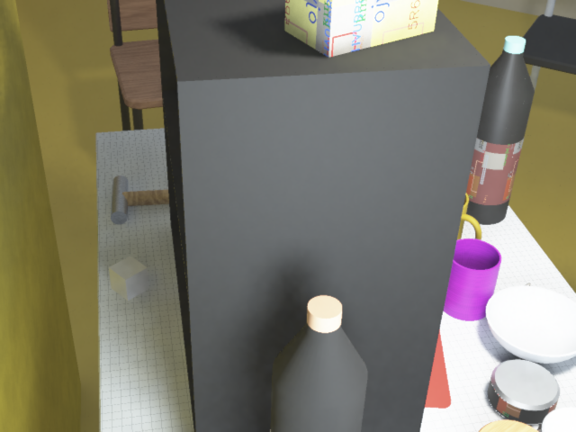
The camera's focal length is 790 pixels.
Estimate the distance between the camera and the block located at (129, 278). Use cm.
approx. 113.0 cm
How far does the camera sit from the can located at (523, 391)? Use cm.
approx. 98.1 cm
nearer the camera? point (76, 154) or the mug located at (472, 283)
the mug located at (472, 283)
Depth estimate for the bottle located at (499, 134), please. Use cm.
approx. 123.4 cm
